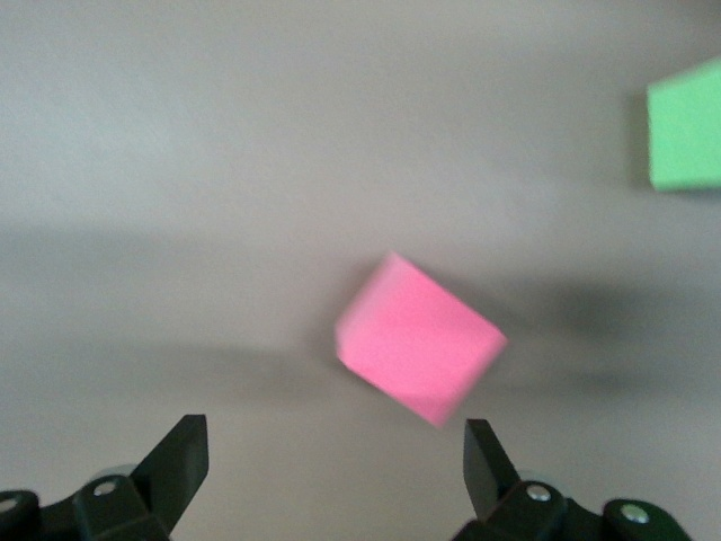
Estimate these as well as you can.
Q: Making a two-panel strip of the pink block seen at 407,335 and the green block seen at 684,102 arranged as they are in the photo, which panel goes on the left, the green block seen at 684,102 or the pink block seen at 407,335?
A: the pink block
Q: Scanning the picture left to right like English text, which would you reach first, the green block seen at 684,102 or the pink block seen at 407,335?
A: the pink block
